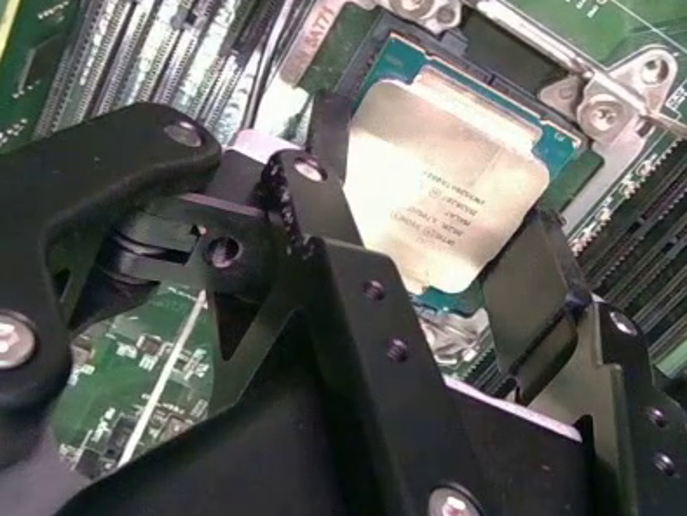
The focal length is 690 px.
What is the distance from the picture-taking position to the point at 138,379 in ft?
0.645

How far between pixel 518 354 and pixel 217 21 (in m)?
0.088

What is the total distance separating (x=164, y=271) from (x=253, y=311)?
0.016 metres

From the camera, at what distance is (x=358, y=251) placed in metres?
0.091

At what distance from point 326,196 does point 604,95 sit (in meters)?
0.067

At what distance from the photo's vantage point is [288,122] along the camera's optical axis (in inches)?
5.86

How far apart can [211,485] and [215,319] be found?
0.047 meters

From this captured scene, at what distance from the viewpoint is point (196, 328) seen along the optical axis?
0.185 metres

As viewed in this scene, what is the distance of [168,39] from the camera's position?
5.51 inches

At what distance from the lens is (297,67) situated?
0.465ft

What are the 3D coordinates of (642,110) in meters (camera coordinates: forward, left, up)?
(0.139, -0.062, 0.031)

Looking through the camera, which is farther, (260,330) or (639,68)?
(639,68)

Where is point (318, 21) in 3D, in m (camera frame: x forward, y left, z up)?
(0.136, 0.005, 0.047)

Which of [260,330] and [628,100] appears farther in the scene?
[628,100]

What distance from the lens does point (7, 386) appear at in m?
0.059

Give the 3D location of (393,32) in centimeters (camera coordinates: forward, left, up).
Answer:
(13.2, -1.0, 4.4)

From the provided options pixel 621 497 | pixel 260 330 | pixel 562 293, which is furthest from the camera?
pixel 562 293

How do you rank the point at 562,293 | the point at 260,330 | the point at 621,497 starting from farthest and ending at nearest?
the point at 562,293 > the point at 260,330 > the point at 621,497

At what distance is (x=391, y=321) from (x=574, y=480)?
1.18 inches

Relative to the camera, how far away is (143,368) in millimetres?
194

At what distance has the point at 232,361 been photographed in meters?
0.104

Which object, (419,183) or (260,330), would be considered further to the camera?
(419,183)

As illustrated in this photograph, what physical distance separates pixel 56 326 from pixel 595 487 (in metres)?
0.064
